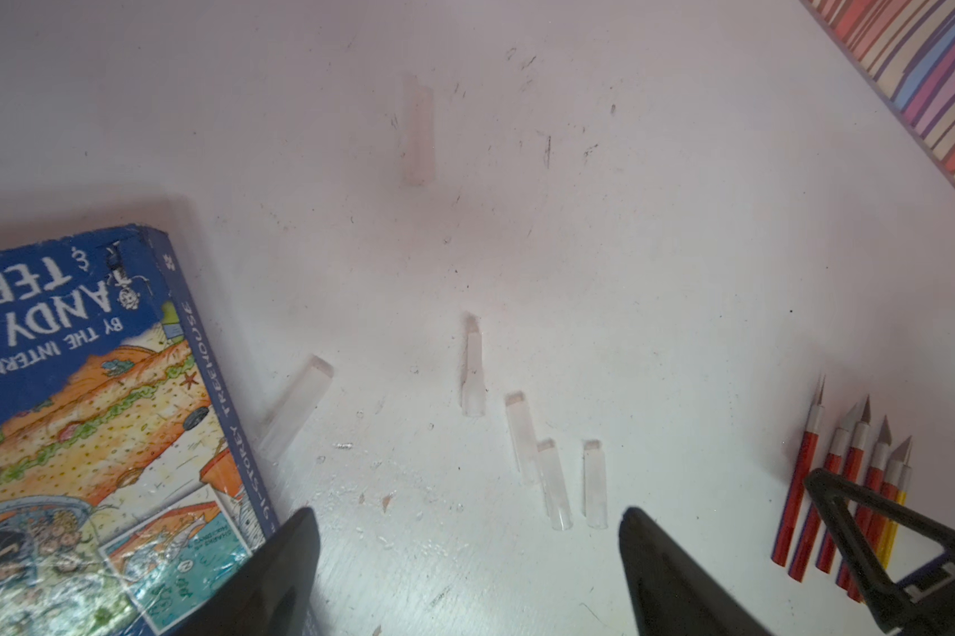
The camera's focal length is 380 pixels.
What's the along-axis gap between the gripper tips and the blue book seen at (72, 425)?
37 millimeters in the pointing direction.
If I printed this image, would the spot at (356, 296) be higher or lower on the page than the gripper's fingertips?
The spot at (356, 296) is higher in the image.
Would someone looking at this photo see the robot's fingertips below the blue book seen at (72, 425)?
Yes.
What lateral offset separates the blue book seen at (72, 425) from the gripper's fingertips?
About 135 millimeters to the left.
